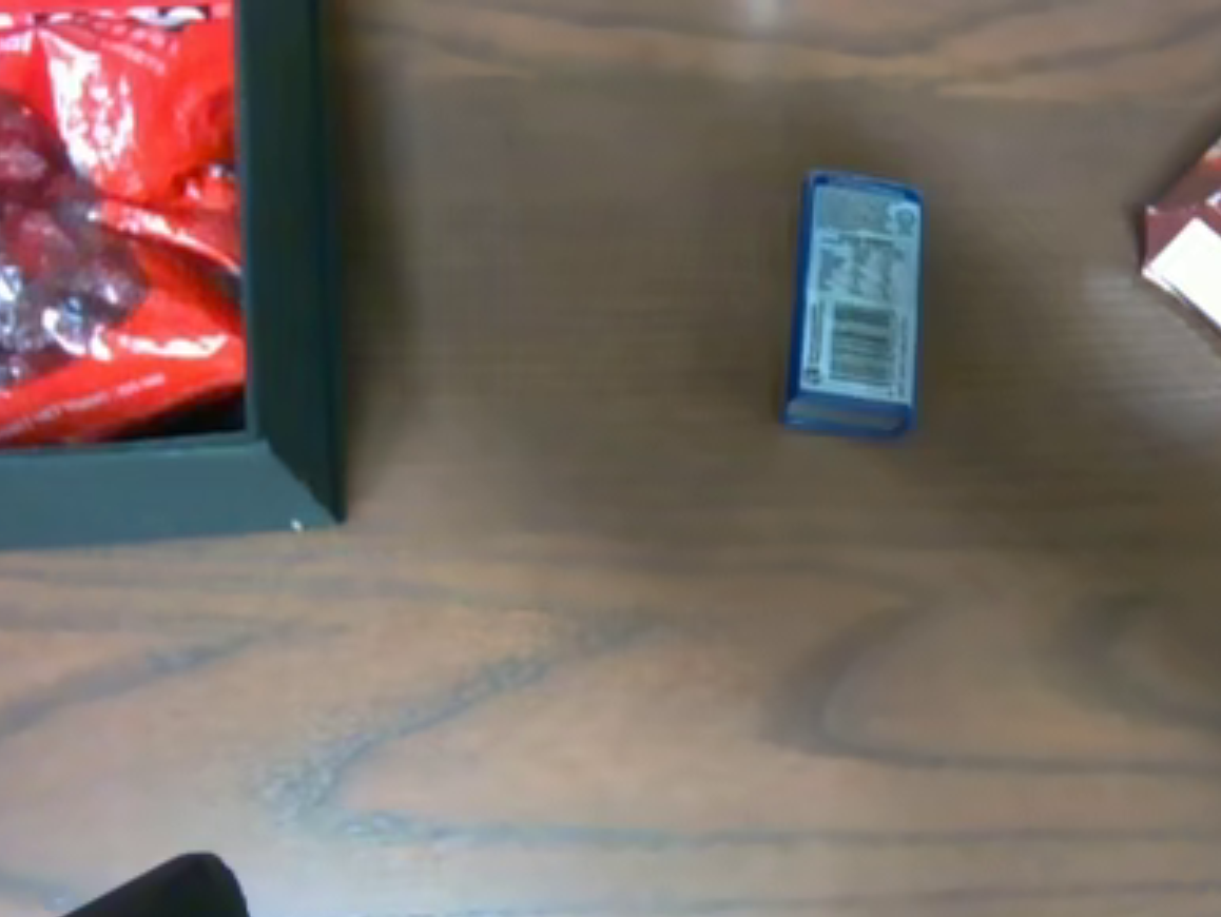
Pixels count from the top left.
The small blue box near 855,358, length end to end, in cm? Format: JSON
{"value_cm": 8.0}
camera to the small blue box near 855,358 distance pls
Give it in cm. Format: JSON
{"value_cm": 30.8}
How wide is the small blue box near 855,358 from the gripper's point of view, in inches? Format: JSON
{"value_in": 1.5}
